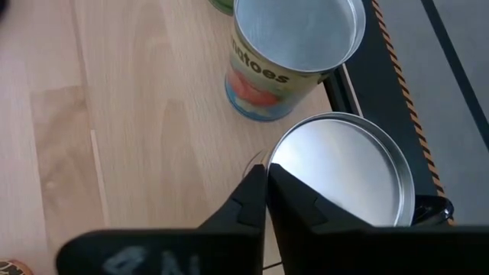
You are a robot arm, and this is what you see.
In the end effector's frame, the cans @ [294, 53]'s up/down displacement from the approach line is 5.2 cm up.
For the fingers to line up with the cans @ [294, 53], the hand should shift 1.4 cm right.
